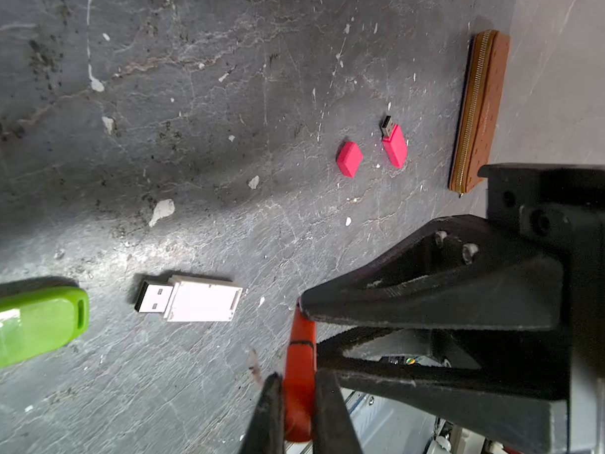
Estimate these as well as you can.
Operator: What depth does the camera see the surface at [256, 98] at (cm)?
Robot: 16.4 centimetres.
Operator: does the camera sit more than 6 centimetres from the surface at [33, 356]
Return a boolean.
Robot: True
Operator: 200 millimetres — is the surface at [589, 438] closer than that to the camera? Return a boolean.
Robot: True
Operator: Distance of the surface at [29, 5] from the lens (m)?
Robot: 0.091 metres.
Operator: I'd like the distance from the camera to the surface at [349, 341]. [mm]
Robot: 124 millimetres.
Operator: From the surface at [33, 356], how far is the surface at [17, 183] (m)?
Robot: 0.052 metres.
